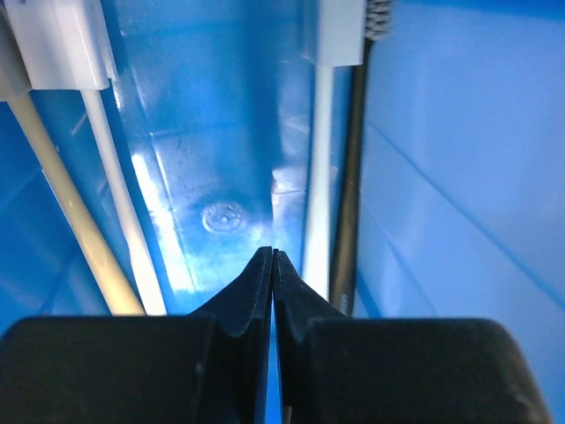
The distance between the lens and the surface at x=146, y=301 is 16 cm.
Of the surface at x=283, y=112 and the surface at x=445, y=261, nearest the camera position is the surface at x=445, y=261.
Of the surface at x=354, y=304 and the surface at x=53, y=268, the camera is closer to the surface at x=53, y=268.
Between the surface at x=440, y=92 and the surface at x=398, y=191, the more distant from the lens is the surface at x=398, y=191.
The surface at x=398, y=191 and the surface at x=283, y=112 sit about 5 cm from each other.
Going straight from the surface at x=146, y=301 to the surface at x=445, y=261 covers 13 cm.
